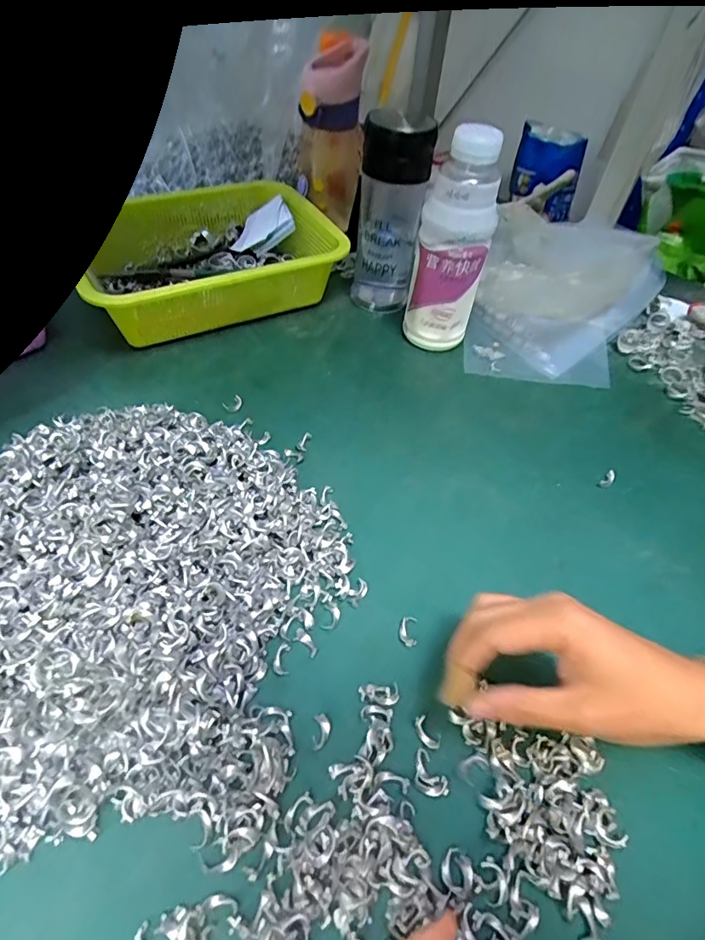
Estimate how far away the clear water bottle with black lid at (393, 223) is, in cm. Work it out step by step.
Opposite edges: (400, 111), (383, 311)
Real size ≈ 20.8 cm
Size in pixels = √((400 − 383)² + (311 − 111)²) = 201 px
Focal length ≈ 500 px
Distance = focal length × real size ÷ size in pixels = 500 × 20.8 ÷ 201 = 51.7 cm
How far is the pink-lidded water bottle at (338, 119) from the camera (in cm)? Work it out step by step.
Opposite edges: (348, 33), (335, 225)
Real size ≈ 23.3 cm
Size in pixels = √((348 − 335)² + (225 − 33)²) = 192 px
Distance = focal length × real size ÷ size in pixels = 500 × 23.3 ÷ 192 = 60.7 cm
